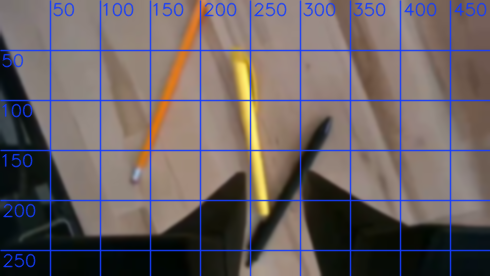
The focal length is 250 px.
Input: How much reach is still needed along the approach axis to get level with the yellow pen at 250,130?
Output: about 91 mm
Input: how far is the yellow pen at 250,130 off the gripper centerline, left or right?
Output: left by 10 mm
